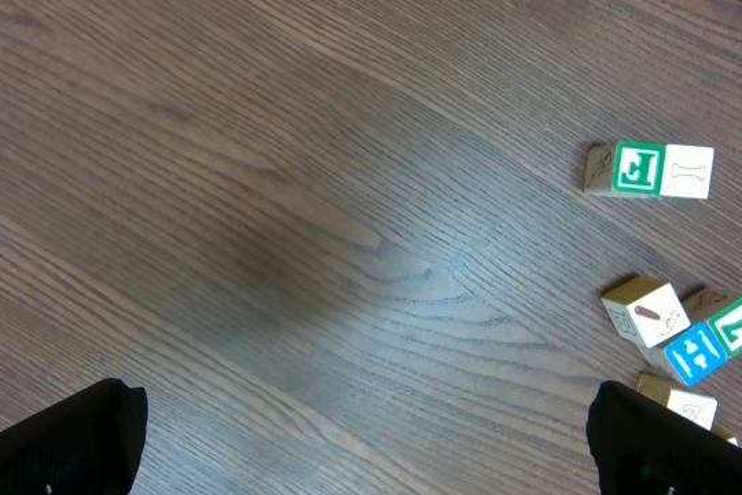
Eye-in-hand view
Which way is the letter cube at x=643, y=304 from the fingertips, left or right, and how far? I need it in centimeters. Round it. Use signs: + is right.
Answer: 18
I need the approach-axis distance from the fingertips to the letter cube at x=643, y=304. I need it in centimeters. Round it.
Answer: 16
